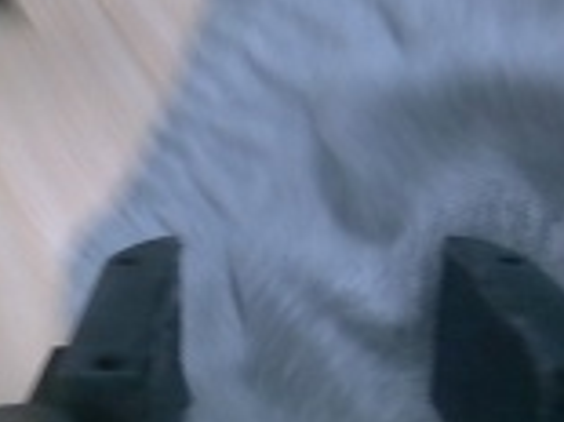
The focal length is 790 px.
Input: How far from the surface at (154, 220) is the surface at (16, 169)?
A) 4.2 cm
B) 1.5 cm
C) 2.6 cm
Output: A) 4.2 cm
Input: distance camera the surface at (16, 169)
A) 72.2 cm
B) 20.2 cm
C) 38.2 cm
Output: B) 20.2 cm
Input: What is the distance between the camera and the surface at (78, 118)?
A) 8.0 cm
B) 34.3 cm
C) 21.1 cm
D) 13.0 cm
Output: C) 21.1 cm
Input: Let me know the depth of the surface at (74, 201).
A) 34.2 cm
B) 19.5 cm
Output: B) 19.5 cm
Input: What is the distance between the camera and the surface at (154, 220)?
A) 36.2 cm
B) 18.8 cm
Output: B) 18.8 cm
Input: What's the spatial distance between the surface at (169, 227) and the surface at (78, 118)?
A) 1.9 cm
B) 3.0 cm
C) 4.7 cm
D) 1.2 cm
Output: C) 4.7 cm
Input: What is the distance between the camera and the surface at (169, 227)?
A) 18.7 cm
B) 33.7 cm
Output: A) 18.7 cm
